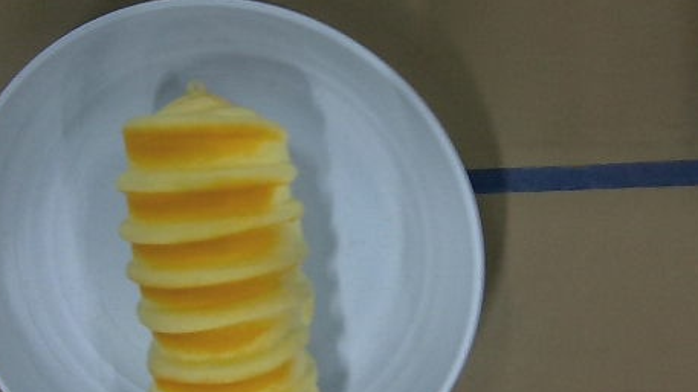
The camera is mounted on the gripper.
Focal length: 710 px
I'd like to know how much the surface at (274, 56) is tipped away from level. Around 44 deg.
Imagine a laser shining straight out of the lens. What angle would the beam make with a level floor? Around 75 deg.
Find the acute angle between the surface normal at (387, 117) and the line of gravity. Around 47 deg.
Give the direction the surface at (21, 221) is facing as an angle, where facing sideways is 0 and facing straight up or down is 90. Around 48 deg.
